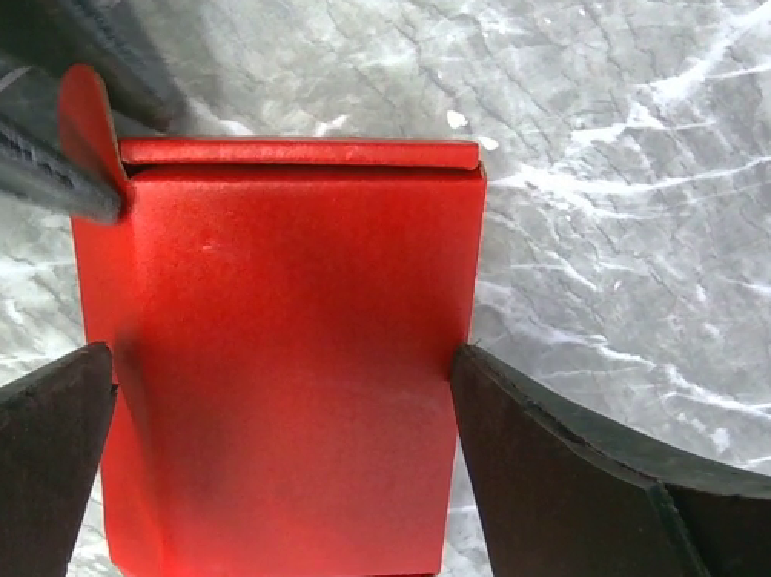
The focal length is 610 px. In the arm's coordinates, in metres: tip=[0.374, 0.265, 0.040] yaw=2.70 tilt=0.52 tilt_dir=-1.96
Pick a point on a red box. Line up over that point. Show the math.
Red box: at (278, 287)
Where the gripper would land: (280, 358)
Error right in the image: about 0.000 m
Error up in the image: about 0.019 m
Image right, in the arm's axes = (cos(yaw), sin(yaw)) = (cos(2.70), sin(2.70)) = (-0.904, 0.427)
Image up, in the arm's axes = (-sin(yaw), cos(yaw)) = (-0.427, -0.904)
Move = error right * image right + error up * image up = 0.000 * (-0.904, 0.427) + 0.019 * (-0.427, -0.904) = (-0.008, -0.017) m
Target = tip + move = (0.374, 0.265) + (-0.008, -0.017) = (0.366, 0.248) m
Length of the move = sqrt((-0.008)^2 + (-0.017)^2) = 0.019 m
Lined up already (within 0.02 m)? 0.019 < 0.02, so yes
